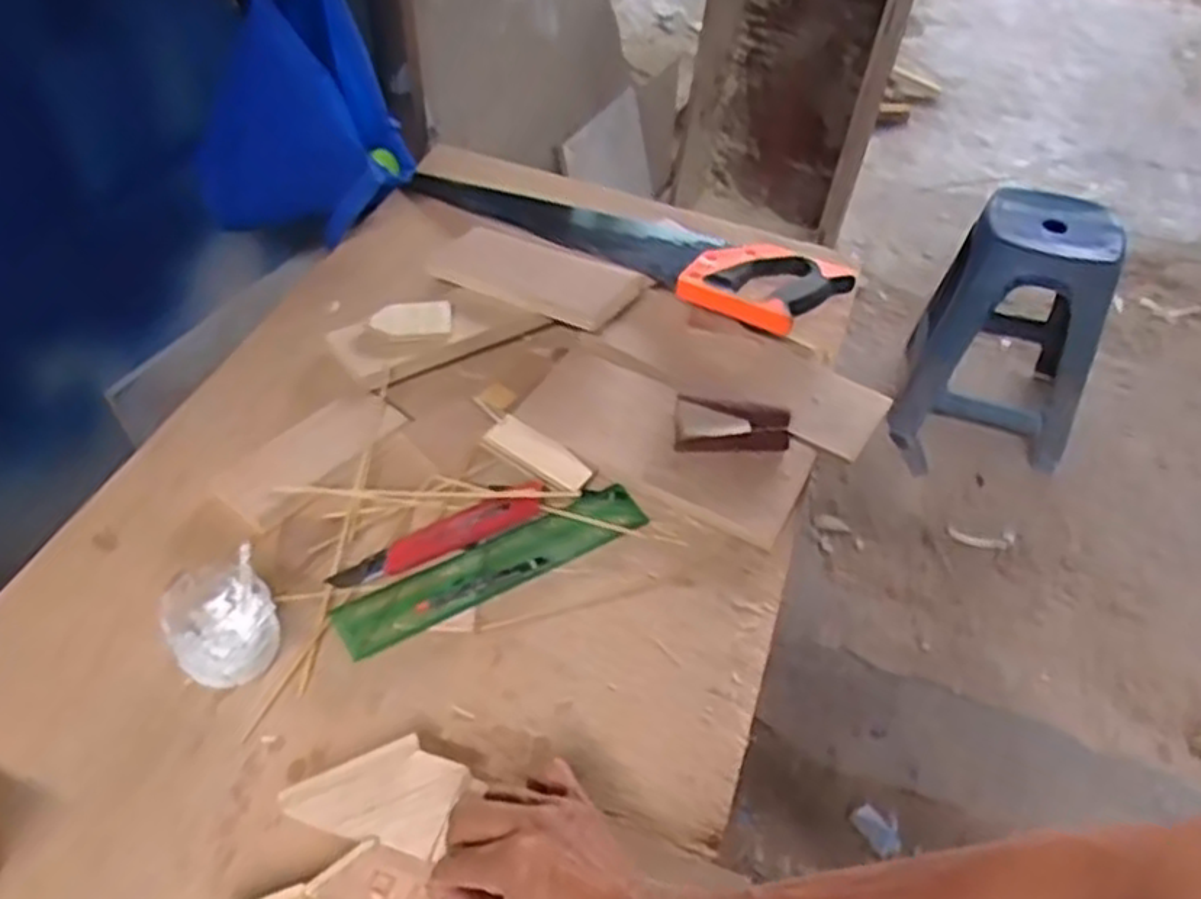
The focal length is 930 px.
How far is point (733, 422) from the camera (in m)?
0.797
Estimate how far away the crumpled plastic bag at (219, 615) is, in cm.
62.8
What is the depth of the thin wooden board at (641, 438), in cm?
81.6
